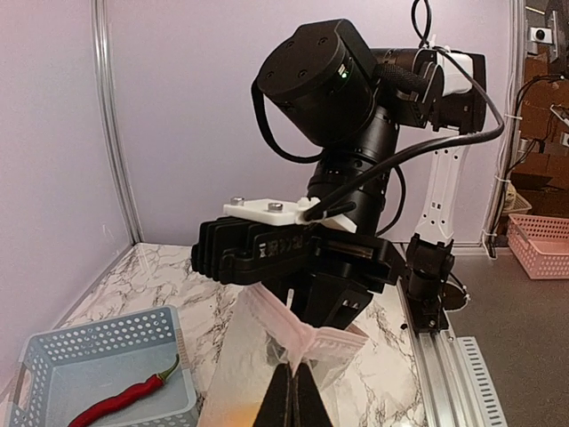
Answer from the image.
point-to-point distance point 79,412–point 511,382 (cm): 69.4
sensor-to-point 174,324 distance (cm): 41.8
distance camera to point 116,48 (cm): 60.7
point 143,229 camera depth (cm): 84.0
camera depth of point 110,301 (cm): 57.8
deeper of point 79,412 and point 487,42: point 487,42
